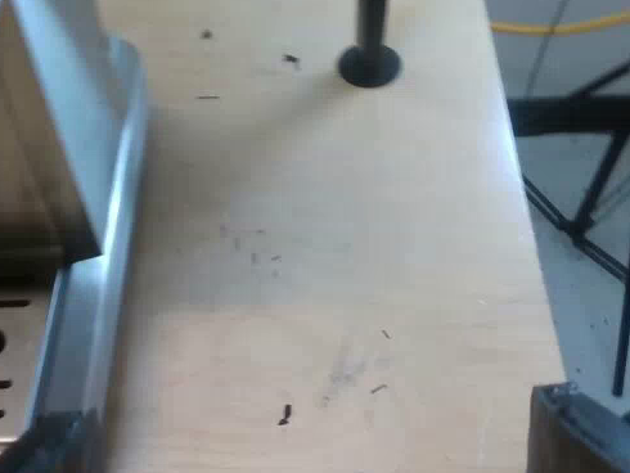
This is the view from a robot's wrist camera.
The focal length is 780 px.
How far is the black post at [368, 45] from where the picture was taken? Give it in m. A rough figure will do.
0.60 m.

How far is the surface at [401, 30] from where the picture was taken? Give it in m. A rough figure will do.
0.64 m.

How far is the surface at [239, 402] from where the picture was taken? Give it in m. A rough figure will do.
0.45 m.

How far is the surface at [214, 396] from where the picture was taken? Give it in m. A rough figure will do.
0.45 m.

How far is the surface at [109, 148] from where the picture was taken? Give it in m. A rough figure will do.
0.47 m.

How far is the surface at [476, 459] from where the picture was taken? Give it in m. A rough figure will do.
0.43 m.

